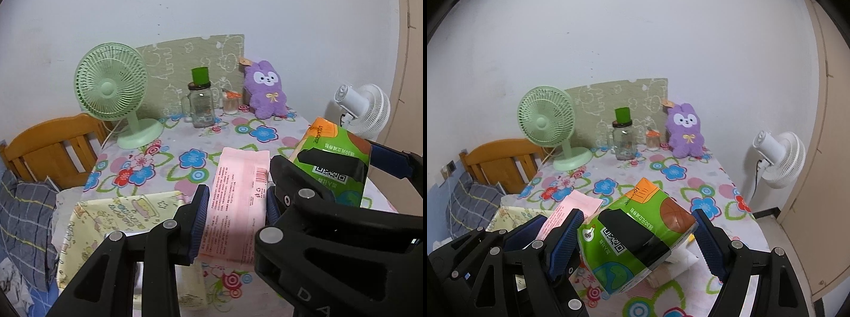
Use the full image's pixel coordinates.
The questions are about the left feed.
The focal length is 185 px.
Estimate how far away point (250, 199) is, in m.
0.12
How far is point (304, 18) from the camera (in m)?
0.59
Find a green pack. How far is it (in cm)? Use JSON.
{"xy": [335, 164], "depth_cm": 10.7}
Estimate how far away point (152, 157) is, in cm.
47.1
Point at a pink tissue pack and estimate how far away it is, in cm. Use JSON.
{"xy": [240, 196], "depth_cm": 11.6}
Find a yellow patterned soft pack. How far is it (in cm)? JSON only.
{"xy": [114, 221], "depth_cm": 23.6}
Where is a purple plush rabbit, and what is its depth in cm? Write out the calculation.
Pixel: (266, 89)
Endpoints: (245, 94), (281, 86)
Span in pixels = sqrt((281 - 245)^2 + (94 - 86)^2) = 37 px
True span ≈ 12.9 cm
Depth = focal length * true span / span in pixels = 185 * 12.9 / 37 = 64.5 cm
